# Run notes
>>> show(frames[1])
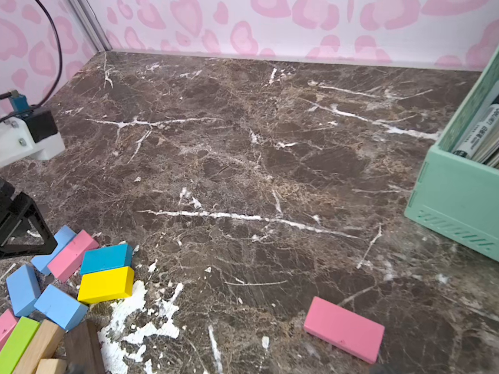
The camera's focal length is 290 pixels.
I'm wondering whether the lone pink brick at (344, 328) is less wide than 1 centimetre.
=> No
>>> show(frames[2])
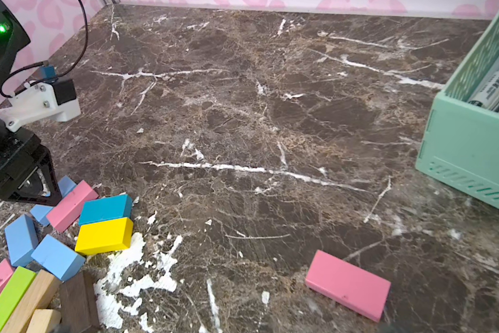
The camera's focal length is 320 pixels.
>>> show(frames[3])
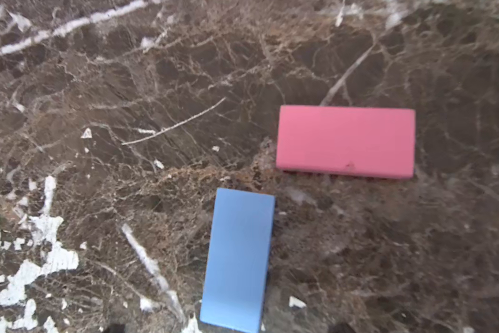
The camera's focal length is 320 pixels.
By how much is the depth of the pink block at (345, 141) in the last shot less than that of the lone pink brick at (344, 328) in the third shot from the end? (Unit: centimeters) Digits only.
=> 10.3
